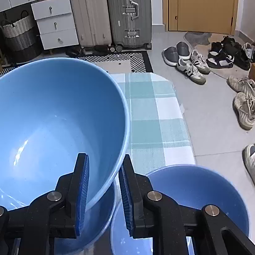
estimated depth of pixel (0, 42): 1.74 meters
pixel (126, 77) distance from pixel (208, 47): 1.71 meters
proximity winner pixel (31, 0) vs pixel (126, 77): pixel (126, 77)
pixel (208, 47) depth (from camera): 1.85 meters
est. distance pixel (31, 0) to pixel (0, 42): 0.77 meters
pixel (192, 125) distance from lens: 1.15 meters
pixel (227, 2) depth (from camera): 1.85 meters
